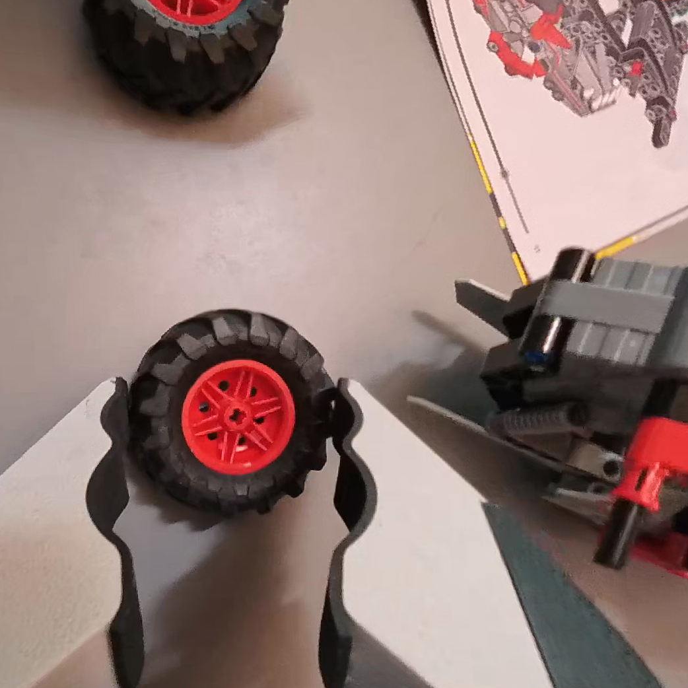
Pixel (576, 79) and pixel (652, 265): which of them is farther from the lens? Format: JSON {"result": "pixel (576, 79)"}
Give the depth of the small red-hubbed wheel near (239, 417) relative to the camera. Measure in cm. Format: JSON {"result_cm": 14.1}
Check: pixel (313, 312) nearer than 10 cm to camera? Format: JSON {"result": false}
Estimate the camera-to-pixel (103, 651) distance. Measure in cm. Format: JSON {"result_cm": 5.8}
